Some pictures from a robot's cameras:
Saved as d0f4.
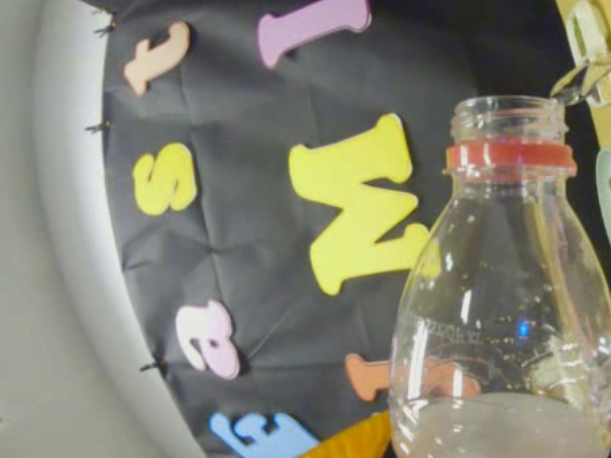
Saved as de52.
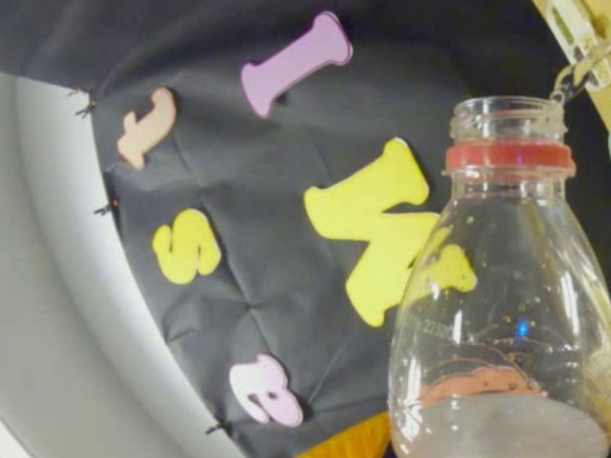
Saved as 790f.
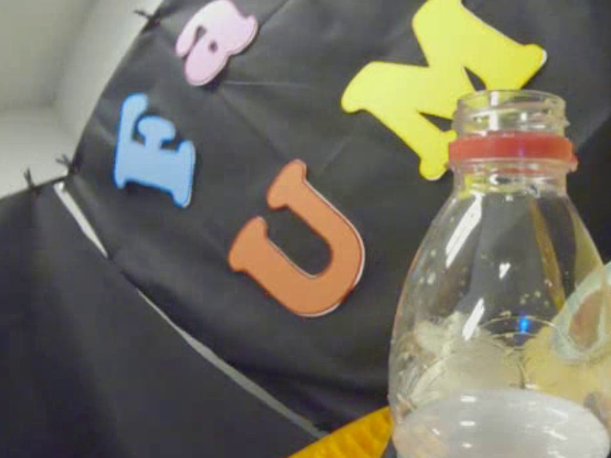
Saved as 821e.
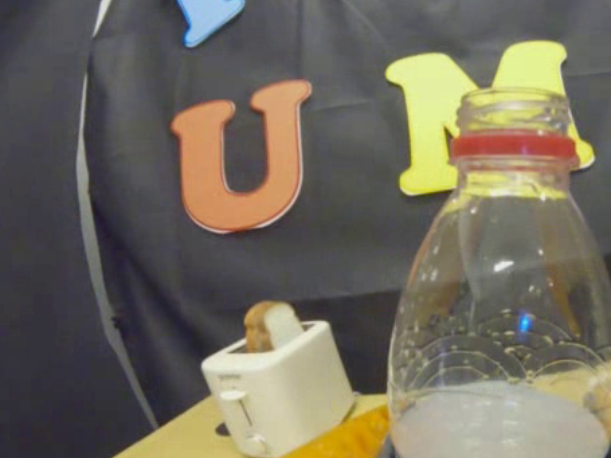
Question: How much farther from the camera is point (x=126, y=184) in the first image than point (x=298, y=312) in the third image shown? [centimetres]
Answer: 31.0 cm

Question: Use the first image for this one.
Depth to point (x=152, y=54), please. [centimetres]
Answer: 120.7 cm

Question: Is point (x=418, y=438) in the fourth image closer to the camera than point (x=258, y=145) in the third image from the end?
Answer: Yes

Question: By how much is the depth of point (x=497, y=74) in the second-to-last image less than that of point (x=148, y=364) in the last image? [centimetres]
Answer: 21.8 cm

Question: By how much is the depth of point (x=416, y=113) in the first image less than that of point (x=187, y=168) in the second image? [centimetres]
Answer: 38.7 cm

